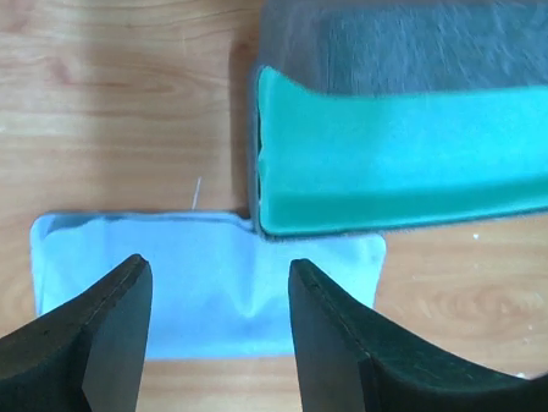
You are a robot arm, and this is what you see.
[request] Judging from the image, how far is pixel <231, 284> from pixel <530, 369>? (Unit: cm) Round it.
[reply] About 17 cm.
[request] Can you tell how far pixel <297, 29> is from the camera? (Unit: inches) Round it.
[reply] It's about 4 in away.
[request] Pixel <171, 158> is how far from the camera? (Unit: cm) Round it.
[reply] That's 19 cm.
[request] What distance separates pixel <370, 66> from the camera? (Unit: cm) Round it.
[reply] Approximately 10 cm.
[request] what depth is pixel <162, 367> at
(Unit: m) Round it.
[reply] The camera is 0.23 m from pixel <162, 367>.
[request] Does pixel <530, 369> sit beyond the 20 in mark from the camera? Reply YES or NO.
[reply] NO
